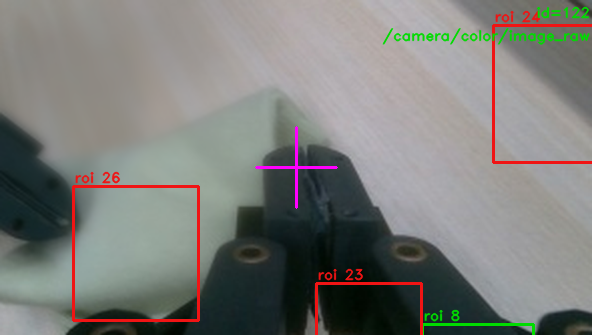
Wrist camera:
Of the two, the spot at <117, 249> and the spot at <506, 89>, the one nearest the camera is the spot at <117, 249>.
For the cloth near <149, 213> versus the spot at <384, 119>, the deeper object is the spot at <384, 119>.
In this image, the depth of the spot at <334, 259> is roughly 7 centimetres.
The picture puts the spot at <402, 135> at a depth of 14 centimetres.
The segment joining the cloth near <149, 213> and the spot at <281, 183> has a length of 4 centimetres.
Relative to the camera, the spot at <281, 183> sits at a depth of 8 centimetres.
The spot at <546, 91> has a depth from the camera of 15 centimetres.
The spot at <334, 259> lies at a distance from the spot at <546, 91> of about 11 centimetres.
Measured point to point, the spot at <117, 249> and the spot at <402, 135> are 9 centimetres apart.
